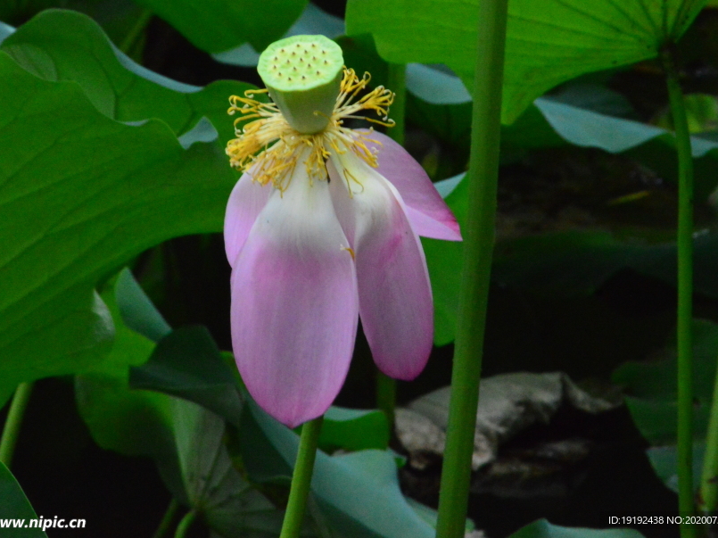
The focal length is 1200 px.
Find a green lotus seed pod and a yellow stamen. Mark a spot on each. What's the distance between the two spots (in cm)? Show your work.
Green lotus seed pod: at (303, 79), depth ≈ 43.9 cm
Yellow stamen: at (289, 145), depth ≈ 45.8 cm
Difference across the image ≈ 2.3 cm
Depth difference = 45.8 − 43.9 = 1.9 cm
Straight-line distance = √(difference across the image² + depth difference²) = √(2.3² + 1.9²) = 3.0 cm
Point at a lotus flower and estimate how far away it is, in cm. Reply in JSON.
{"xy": [325, 244], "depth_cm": 43.4}
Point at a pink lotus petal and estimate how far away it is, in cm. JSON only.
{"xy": [294, 303], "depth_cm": 42.7}
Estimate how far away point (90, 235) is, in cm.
67.2
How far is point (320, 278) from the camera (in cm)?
43.0
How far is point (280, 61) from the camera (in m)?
0.448
